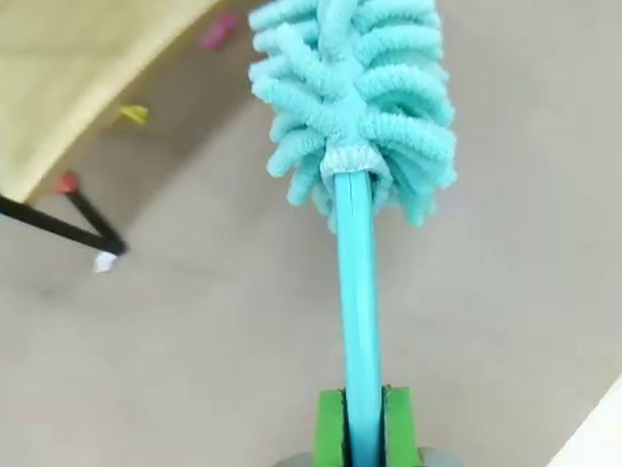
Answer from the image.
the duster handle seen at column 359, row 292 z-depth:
130mm
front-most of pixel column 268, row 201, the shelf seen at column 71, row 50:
the shelf seen at column 71, row 50
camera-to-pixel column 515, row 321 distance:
393mm
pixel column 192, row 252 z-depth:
430mm
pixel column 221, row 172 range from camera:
442mm
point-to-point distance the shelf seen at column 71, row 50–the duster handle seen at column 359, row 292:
274mm
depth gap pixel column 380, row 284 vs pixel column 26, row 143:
122mm
